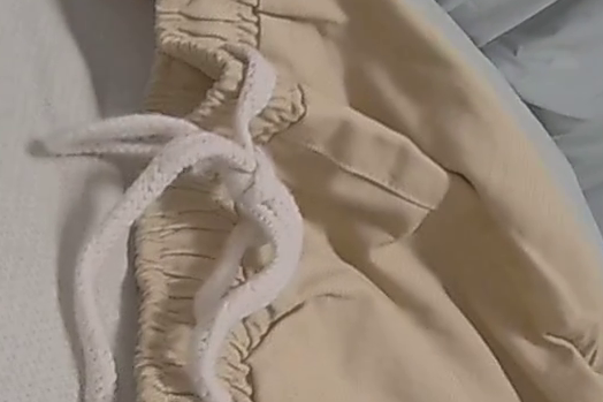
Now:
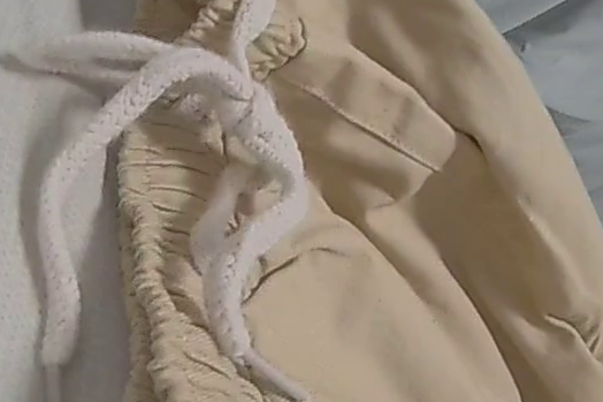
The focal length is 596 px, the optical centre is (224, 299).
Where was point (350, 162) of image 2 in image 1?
[352, 207]
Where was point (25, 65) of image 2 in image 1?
[52, 151]
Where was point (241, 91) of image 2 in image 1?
[245, 165]
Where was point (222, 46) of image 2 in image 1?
[228, 123]
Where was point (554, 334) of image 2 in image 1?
[553, 351]
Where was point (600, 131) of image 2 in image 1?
[595, 129]
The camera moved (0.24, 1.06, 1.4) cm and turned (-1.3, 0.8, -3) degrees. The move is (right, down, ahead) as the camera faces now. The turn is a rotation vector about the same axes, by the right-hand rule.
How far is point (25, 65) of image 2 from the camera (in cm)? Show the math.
Same point in image 1: (52, 151)
Lens distortion: too large to triangulate
Depth ≈ 13.0 cm
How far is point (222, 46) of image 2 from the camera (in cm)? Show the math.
Same point in image 1: (228, 123)
Lens distortion: too large to triangulate
Depth ≈ 12.5 cm
